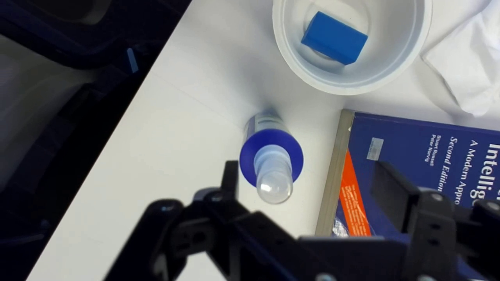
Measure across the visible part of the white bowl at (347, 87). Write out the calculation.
True size ~ 14.7 cm
Opposite edges: (278, 47), (421, 47)
Size in pixels = 421 - 278 = 143 px
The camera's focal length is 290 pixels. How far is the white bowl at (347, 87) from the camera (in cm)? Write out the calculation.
Distance from the camera = focal length * true size / size in pixels = 290 * 14.7 / 143 = 29.8 cm
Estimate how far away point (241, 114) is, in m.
0.37
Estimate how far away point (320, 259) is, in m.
0.08
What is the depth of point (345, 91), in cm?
30.0
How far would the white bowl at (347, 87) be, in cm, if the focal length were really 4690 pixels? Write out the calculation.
Distance from the camera = focal length * true size / size in pixels = 4690 * 14.7 / 143 = 482.1 cm
